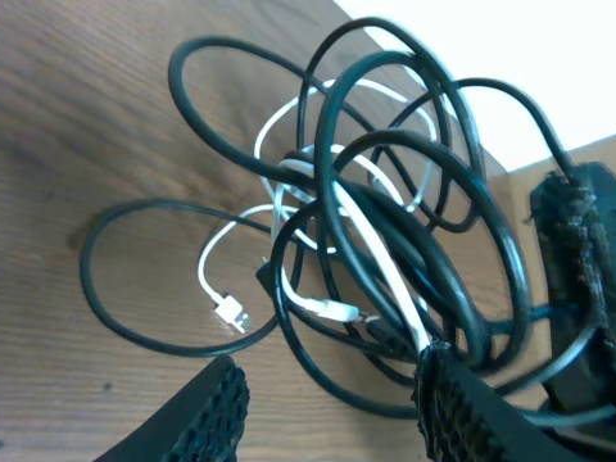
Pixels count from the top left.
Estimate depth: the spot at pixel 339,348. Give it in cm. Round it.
~38 cm
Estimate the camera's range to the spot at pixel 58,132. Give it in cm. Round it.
~25 cm
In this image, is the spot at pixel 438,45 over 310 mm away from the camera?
yes
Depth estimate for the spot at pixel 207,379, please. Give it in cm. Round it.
~8 cm
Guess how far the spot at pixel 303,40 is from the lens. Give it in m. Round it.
~0.46 m
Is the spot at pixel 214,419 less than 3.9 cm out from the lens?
no
